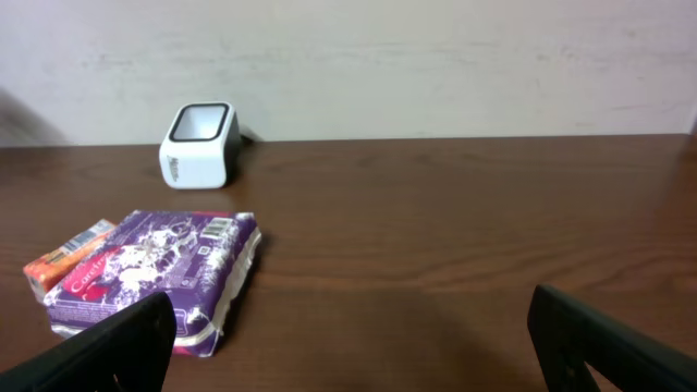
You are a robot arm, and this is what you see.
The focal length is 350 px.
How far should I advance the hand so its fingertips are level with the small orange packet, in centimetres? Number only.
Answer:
15.9
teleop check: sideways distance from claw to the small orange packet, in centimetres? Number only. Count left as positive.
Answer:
+24.2
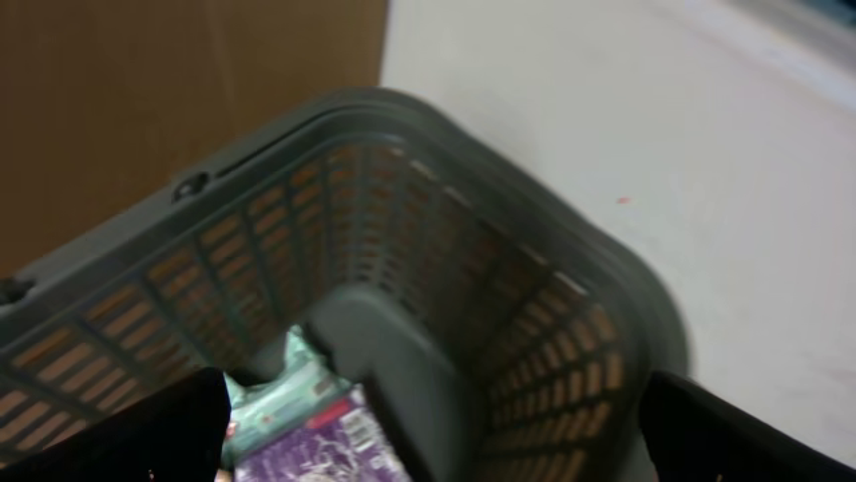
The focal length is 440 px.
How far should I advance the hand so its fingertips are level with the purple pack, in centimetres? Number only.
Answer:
17.8
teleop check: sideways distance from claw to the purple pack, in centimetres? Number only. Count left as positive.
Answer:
+8.1
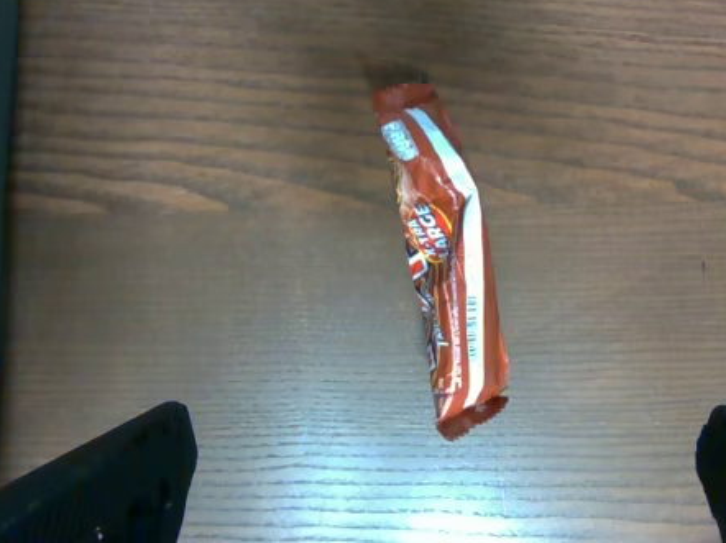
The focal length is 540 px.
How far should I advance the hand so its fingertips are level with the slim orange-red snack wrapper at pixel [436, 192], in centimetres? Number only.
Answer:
17.1
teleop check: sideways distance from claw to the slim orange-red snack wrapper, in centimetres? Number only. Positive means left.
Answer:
+0.4
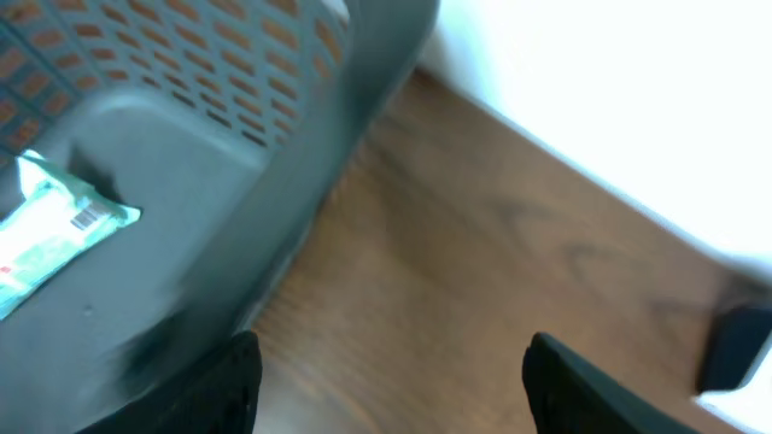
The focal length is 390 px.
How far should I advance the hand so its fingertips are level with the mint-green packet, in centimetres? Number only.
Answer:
18.8
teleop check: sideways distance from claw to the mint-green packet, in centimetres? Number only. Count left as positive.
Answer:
+24.1
